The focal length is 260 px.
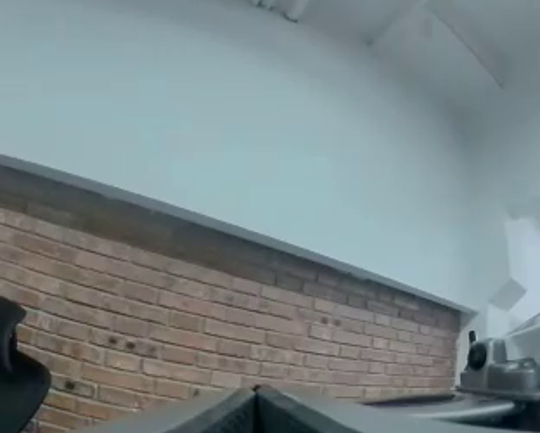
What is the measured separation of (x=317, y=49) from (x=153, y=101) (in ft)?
3.375

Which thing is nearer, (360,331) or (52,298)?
(52,298)

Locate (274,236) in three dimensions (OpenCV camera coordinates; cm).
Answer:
(1.5, 6.9, 91.0)

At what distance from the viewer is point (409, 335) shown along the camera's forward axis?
1.221 meters

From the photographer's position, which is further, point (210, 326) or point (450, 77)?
point (450, 77)

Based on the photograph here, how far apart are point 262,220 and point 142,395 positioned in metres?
0.722

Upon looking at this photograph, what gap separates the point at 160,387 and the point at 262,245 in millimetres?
643

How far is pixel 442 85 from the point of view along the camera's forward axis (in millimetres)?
1891

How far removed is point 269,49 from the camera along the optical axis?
4.074 feet

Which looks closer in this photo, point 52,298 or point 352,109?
point 52,298

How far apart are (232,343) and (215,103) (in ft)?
2.995

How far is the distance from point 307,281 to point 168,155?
2.368ft

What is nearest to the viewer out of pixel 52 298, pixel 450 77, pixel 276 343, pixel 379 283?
pixel 52 298

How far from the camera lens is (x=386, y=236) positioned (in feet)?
3.801

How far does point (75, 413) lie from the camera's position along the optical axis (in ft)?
1.815

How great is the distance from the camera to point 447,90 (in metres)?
1.915

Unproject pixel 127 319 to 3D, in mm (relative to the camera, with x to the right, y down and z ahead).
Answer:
(-467, 326, 735)

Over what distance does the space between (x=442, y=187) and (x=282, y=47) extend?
1.239m

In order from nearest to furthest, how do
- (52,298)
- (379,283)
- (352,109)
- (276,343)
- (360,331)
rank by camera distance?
(52,298) → (276,343) → (360,331) → (379,283) → (352,109)

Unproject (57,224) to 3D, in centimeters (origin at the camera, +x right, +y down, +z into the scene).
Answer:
(-71.6, 0.3, 73.6)

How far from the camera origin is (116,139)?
0.784 metres

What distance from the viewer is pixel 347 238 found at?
3.443 feet

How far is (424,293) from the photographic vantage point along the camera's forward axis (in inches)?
47.09
